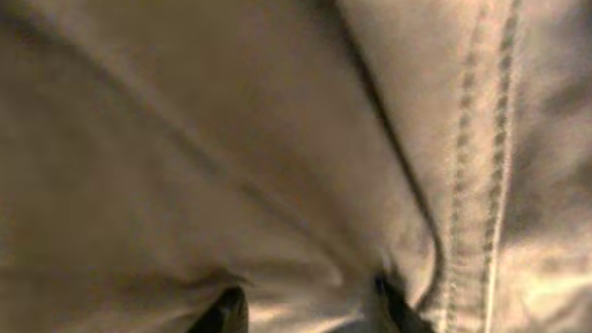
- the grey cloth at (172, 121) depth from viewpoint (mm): 82
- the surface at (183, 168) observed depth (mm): 86
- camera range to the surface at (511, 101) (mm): 84
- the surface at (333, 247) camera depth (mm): 92
